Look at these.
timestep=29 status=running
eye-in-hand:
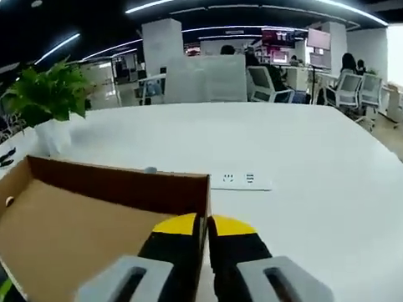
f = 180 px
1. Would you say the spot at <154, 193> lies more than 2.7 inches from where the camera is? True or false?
true
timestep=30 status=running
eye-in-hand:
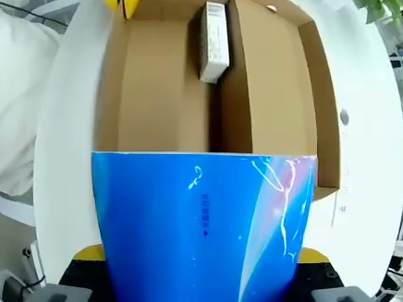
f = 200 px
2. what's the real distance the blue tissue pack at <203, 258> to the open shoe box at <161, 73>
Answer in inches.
10.5 inches
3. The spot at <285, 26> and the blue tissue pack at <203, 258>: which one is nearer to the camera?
the blue tissue pack at <203, 258>
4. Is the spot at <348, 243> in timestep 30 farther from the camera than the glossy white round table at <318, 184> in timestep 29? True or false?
true
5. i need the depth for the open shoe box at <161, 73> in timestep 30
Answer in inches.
10.7 inches
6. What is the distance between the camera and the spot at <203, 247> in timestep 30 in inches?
2.4 inches
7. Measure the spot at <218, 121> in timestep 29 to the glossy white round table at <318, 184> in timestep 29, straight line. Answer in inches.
16.0 inches
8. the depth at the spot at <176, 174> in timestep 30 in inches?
2.7 inches
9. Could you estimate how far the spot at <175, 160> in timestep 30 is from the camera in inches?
2.7 inches
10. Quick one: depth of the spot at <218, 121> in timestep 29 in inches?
24.2 inches
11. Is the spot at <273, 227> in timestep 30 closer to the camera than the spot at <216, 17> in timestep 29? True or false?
true
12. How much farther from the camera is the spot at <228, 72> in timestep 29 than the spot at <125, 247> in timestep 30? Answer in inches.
31.0 inches
